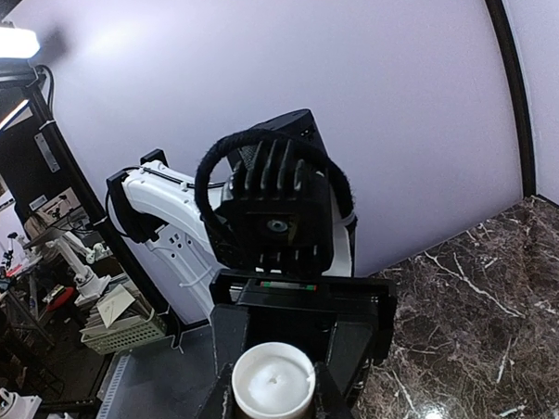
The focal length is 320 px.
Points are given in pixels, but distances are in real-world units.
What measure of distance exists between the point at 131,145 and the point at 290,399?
636 mm

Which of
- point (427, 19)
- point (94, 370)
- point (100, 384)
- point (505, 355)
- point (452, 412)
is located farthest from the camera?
point (94, 370)

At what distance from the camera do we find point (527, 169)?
2.115ft

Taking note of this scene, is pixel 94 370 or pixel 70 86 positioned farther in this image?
pixel 94 370

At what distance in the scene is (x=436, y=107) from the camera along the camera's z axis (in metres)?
0.600

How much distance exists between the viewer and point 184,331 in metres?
0.772

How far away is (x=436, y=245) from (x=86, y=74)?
887 mm

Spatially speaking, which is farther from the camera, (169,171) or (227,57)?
(227,57)

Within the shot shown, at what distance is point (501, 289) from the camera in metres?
0.475

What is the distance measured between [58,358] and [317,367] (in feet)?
11.029

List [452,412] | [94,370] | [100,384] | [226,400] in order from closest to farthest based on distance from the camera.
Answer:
[226,400]
[452,412]
[100,384]
[94,370]

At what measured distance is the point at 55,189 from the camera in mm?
687

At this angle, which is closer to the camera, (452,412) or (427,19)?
(452,412)

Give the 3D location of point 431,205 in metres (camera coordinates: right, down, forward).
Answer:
(0.353, -0.011, 0.683)

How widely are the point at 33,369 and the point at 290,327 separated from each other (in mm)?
3034

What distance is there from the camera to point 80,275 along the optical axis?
3.650ft

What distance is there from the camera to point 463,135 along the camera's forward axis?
0.626m

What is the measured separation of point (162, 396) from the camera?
0.582m

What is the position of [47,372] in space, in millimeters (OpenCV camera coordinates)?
(-2001, 1404, 1986)

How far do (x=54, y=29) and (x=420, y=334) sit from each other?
3.085ft

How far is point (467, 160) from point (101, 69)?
82.3 cm

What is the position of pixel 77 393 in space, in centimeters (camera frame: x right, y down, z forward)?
(-149.7, 136.5, 175.2)

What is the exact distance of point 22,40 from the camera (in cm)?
39.0
